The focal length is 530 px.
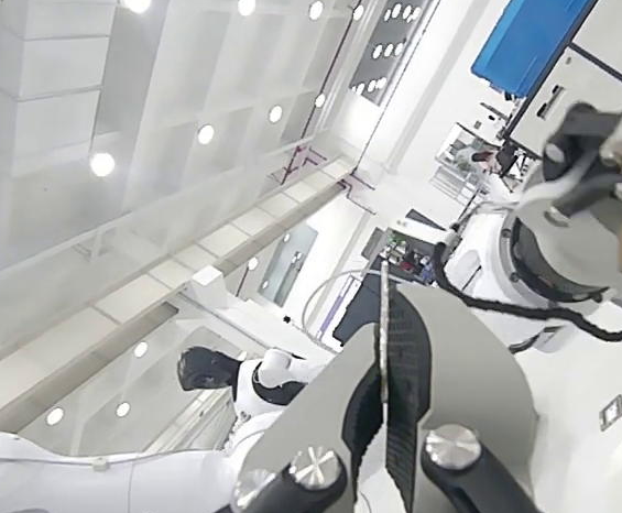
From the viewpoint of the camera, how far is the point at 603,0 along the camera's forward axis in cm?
167.3

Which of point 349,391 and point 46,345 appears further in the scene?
point 46,345

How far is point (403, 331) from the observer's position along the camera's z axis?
111 mm

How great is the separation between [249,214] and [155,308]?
1781 mm

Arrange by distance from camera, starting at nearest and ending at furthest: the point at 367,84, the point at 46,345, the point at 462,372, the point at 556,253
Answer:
the point at 462,372
the point at 556,253
the point at 46,345
the point at 367,84

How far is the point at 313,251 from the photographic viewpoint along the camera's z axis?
6213 millimetres

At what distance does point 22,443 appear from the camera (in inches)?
20.17

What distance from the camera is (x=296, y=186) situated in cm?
658.2

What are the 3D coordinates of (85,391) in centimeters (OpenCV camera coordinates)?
(-201.1, 120.9, 474.0)

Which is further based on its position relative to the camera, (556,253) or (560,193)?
(556,253)

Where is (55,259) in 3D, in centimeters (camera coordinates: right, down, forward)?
(-207.5, 2.8, 447.8)

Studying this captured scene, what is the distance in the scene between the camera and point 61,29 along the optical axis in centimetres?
362.3

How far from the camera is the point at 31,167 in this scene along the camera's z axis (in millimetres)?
3909

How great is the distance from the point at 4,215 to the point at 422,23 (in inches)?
188.37

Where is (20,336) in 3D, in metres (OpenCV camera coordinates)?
(-2.421, 0.668, 4.496)

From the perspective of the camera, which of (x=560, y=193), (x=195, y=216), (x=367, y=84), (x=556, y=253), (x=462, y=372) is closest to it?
(x=462, y=372)

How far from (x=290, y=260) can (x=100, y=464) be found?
571.5 cm

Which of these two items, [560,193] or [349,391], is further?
[560,193]

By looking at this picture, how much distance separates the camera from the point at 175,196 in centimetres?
524.3

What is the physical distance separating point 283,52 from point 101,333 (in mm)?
3332

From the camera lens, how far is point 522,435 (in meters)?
0.090

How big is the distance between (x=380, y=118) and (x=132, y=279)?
3.357 metres

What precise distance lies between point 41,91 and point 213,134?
1.903 m
